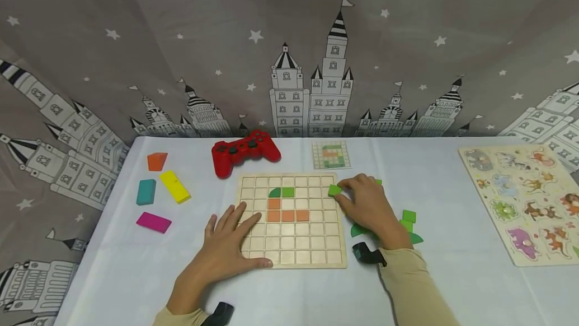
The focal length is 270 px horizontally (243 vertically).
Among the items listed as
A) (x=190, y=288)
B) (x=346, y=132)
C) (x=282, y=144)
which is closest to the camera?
(x=190, y=288)

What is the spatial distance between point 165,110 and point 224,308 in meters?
0.48

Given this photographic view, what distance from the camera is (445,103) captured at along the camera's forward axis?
0.64 metres

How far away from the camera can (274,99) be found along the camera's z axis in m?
0.63

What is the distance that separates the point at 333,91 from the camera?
618mm

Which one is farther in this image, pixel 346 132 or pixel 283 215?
pixel 346 132

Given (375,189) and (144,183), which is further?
(144,183)

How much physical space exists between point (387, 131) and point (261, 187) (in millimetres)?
390

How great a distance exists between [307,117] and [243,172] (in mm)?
223

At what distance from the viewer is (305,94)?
2.059ft

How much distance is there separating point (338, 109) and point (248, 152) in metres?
0.25

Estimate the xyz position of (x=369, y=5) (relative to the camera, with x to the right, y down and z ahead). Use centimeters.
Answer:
(12.6, -27.6, 41.7)

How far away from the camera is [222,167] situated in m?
0.60

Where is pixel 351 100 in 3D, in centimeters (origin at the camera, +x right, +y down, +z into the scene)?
(15.0, -16.7, 64.1)

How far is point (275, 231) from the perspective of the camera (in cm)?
54.4

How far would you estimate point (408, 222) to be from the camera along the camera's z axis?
0.56 metres

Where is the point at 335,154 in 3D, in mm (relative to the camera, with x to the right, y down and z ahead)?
(113, -24, 656)

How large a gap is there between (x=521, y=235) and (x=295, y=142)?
1.694 feet

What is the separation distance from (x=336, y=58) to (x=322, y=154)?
0.24 m

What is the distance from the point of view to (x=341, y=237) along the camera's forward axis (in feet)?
1.76

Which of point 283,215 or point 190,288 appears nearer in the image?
point 190,288

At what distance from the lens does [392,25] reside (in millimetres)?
452

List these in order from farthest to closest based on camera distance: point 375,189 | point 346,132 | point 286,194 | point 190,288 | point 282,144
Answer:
1. point 346,132
2. point 282,144
3. point 286,194
4. point 375,189
5. point 190,288
